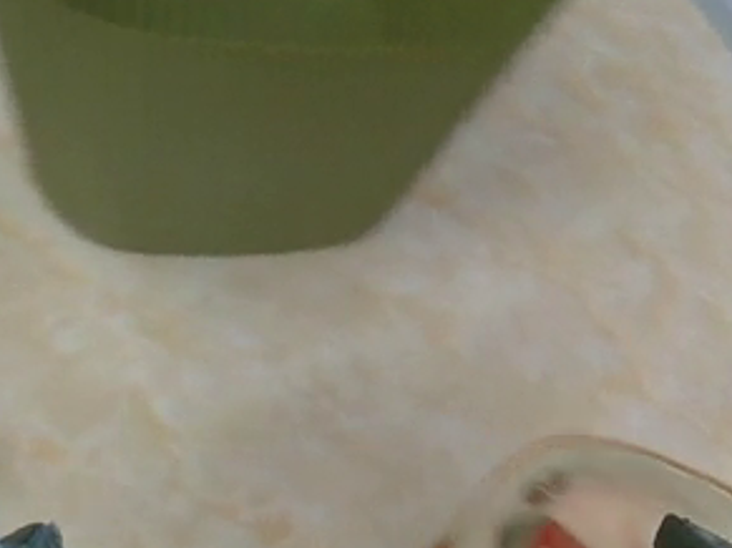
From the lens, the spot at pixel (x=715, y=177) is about 24.4 in away.
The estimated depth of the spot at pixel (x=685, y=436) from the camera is 21.4 in.
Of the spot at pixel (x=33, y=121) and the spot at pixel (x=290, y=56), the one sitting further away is the spot at pixel (x=33, y=121).
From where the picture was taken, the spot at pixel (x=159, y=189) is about 17.1 in away.
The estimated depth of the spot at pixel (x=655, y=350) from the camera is 22.0 in.
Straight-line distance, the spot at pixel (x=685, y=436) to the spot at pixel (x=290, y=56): 13.1 in.
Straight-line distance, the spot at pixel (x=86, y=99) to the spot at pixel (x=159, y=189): 2.6 in.
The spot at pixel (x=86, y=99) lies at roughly 14.8 in from the camera.
